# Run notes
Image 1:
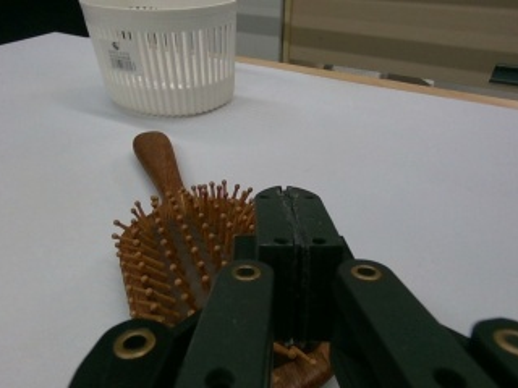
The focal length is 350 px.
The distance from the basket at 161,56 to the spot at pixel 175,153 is 9.2 centimeters.
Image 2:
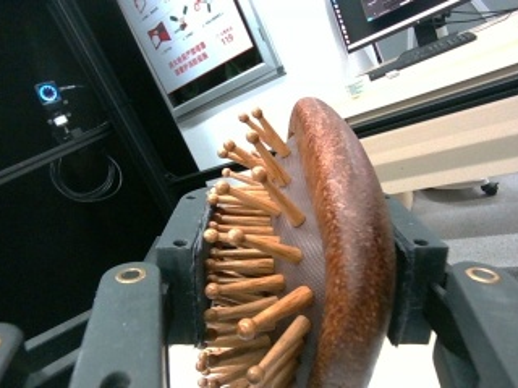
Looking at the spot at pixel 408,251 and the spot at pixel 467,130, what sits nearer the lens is the spot at pixel 408,251.
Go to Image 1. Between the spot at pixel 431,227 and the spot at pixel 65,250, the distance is 22.7 centimeters.
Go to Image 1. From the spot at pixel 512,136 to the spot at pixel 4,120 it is 49.7 centimeters.
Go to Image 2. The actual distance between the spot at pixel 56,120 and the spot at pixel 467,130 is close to 144.4 centimeters.
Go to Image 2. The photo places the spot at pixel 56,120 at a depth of 129.0 centimeters.
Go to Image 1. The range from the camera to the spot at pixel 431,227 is 22.7 centimeters.
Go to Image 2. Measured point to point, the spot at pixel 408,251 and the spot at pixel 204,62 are 148.2 centimeters apart.
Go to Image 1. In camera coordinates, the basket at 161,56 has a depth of 31.5 centimeters.
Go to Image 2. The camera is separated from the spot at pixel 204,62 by 143.1 centimeters.
